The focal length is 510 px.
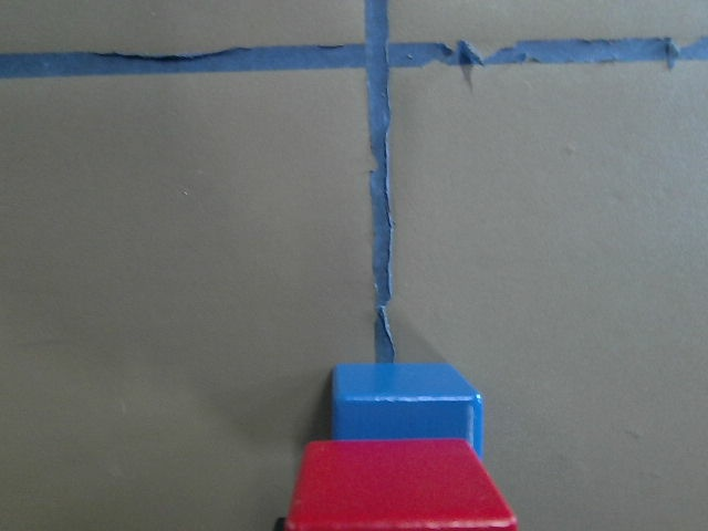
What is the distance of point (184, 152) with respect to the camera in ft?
0.70

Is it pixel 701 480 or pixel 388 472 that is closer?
pixel 388 472

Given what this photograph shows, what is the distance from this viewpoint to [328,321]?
21.9cm

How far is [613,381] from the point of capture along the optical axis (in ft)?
0.74

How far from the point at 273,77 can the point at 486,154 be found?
0.311 ft

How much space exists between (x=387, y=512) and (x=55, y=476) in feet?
0.55

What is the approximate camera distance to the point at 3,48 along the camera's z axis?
0.21 meters

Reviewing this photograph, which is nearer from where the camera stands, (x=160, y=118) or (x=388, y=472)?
(x=388, y=472)

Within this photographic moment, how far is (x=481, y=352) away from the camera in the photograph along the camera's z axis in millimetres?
222

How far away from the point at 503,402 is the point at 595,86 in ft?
0.46

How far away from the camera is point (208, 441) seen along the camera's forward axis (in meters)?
0.22

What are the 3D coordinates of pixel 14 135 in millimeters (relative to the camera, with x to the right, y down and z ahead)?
(-140, -55, 211)

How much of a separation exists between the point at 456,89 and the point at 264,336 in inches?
5.21

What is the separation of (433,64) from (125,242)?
0.488 ft

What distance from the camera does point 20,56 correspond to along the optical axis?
0.21 meters

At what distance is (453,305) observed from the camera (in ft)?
0.72

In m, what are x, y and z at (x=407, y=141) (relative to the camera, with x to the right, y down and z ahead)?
(0.022, -0.054, 0.217)

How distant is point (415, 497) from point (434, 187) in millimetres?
129

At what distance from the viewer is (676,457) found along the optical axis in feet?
0.74

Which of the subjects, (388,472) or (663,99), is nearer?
(388,472)

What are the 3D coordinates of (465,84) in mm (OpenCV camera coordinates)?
(47, -78, 217)
